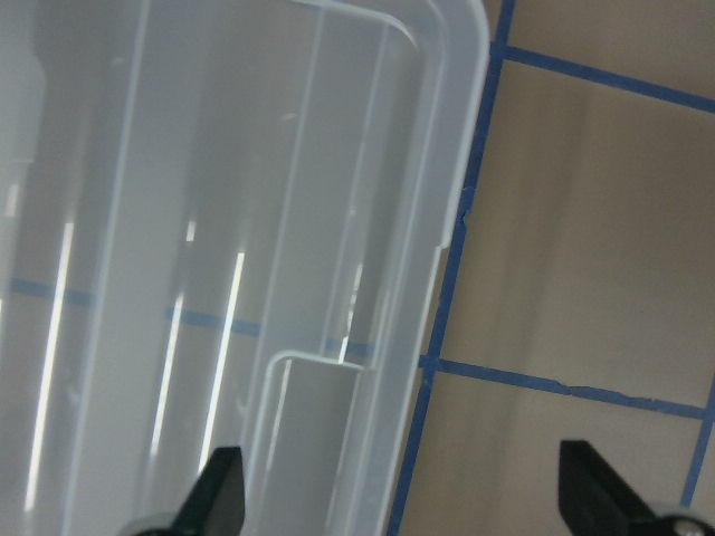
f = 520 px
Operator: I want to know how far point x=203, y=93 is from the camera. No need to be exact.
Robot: Around 36 cm.
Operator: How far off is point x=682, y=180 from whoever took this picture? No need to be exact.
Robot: Around 40 cm.
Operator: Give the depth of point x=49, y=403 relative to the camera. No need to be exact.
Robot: Around 37 cm.
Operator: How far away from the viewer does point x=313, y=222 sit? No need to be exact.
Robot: Around 38 cm.
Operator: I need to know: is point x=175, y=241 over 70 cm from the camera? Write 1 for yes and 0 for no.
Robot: 0
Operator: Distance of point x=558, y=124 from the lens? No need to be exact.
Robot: Around 39 cm.
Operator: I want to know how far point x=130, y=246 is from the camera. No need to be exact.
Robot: Around 37 cm.
